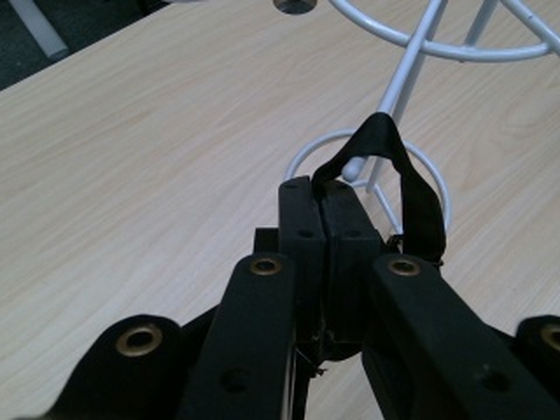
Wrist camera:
**Could you tell me how far apart the spot at pixel 359,391 and the spot at pixel 151,139 really are?**
10.6 inches

**I'm checking: the spot at pixel 350,198 further than 8 inches from the camera? (yes/no)**
No

**Measure how much further back the spot at pixel 356,49 is relative to the spot at pixel 513,314.**
4.6 inches

**Distance of the spot at pixel 56,37 from the lens?**
48.7 inches

**Determine whether the spot at pixel 151,139 is positioned farther from the camera than the spot at pixel 95,18. (yes/no)**
No

**Find the distance between the spot at pixel 359,391 and the camera.**
10.1 inches

